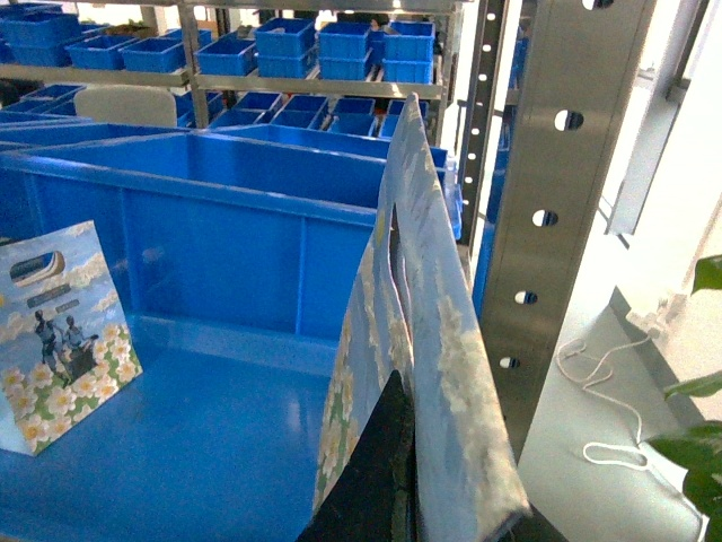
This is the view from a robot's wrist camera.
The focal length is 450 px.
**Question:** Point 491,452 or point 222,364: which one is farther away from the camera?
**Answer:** Point 222,364.

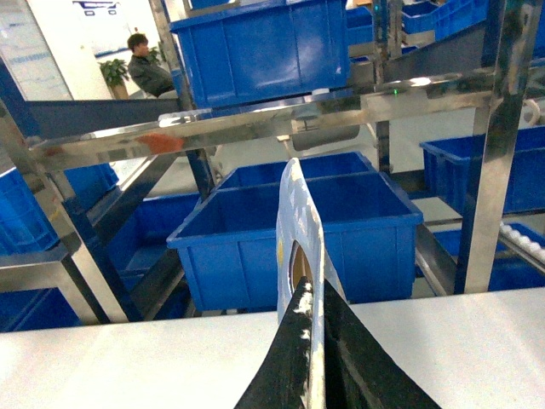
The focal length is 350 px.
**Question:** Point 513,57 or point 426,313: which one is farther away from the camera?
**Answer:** Point 426,313.

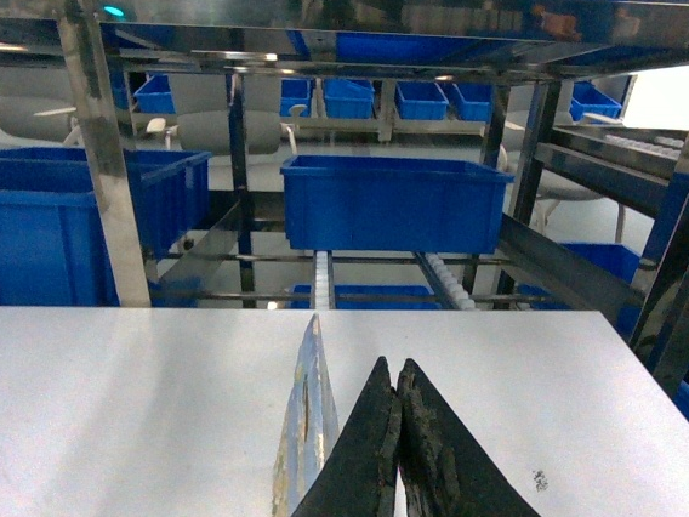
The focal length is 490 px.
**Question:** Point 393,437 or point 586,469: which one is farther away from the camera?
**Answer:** Point 586,469.

